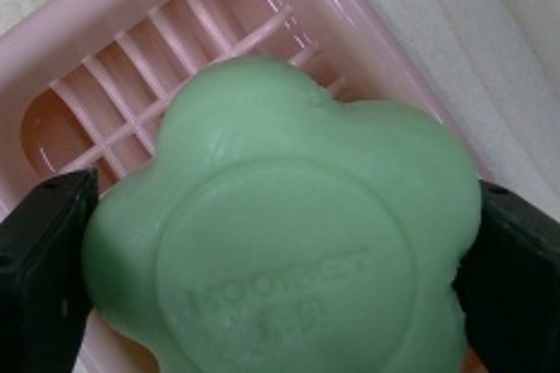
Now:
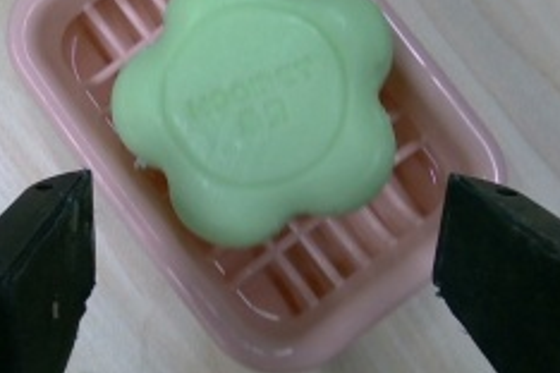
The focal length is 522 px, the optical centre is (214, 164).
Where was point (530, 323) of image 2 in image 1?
on the gripper
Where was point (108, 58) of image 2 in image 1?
[85, 144]
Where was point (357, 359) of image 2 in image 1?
out of view
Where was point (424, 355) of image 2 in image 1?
out of view
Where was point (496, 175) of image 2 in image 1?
out of view
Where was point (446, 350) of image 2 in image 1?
out of view
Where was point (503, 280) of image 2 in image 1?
on the gripper
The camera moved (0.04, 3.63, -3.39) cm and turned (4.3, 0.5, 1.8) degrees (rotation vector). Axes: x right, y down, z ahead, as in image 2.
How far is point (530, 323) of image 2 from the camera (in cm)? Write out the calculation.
Same point in image 1: it moves with the camera, so can't triangulate
Depth ≈ 7.2 cm
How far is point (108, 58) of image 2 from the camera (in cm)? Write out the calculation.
Same point in image 1: (85, 144)
Lens distortion: small
Corrected for the turn = (85, 144) rotated by (-4.3, -0.5, -1.8) degrees = (80, 187)
Disparity in y = 187 − 58 = 129 px
Pixels from centre = 187 − 164 = 23 px
Depth = (focal length × move down − pixels from centre × move ahead) ÷ disparity = (522 × 3.63 − 23 × (-3.39)) ÷ 129 = (1894.86 − (-77.97)) ÷ 129 = 1972.83 ÷ 129 = 15.3 cm
